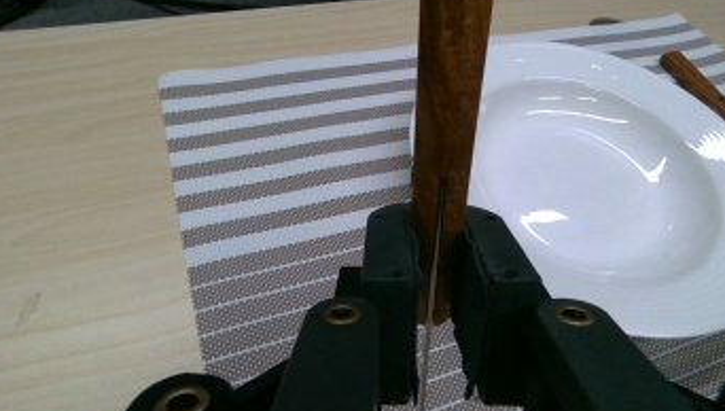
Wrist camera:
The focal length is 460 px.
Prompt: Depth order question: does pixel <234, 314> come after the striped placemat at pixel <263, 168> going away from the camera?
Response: no

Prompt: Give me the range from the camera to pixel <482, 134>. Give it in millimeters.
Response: 280 mm

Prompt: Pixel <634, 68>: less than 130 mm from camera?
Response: no

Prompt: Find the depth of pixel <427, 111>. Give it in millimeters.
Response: 82 mm

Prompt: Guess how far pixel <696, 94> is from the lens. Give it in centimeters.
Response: 33.6 cm

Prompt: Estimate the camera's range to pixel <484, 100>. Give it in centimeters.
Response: 28.2 cm

